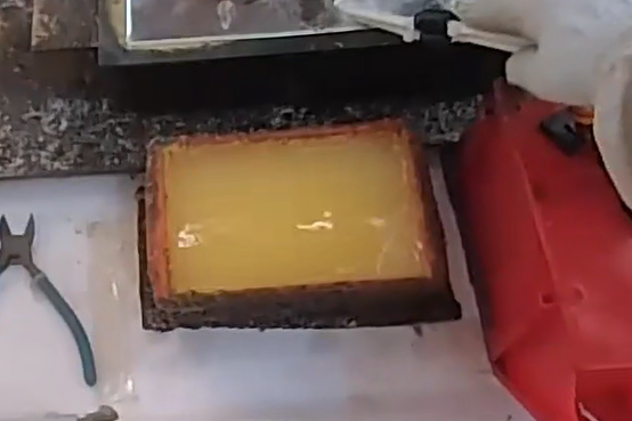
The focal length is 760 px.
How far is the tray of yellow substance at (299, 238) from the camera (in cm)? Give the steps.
Endpoints: (137, 251), (443, 233)
Real size ≈ 22.7 cm
Size in the image = sqrt((443 - 137)^2 + (251 - 233)^2) = 307 px
Depth = focal length * real size / size in the image = 760 * 22.7 / 307 = 56.2 cm
